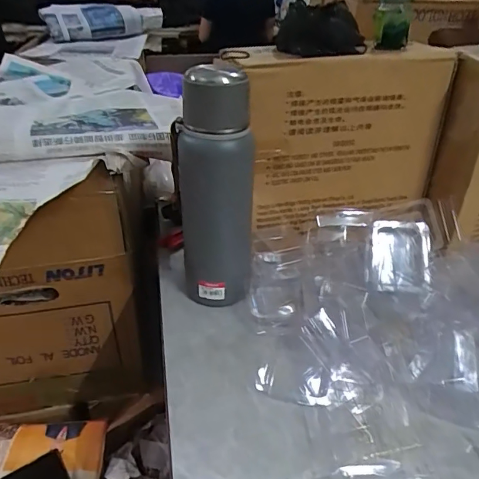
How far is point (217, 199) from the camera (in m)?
0.47
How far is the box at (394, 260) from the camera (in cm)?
57.7
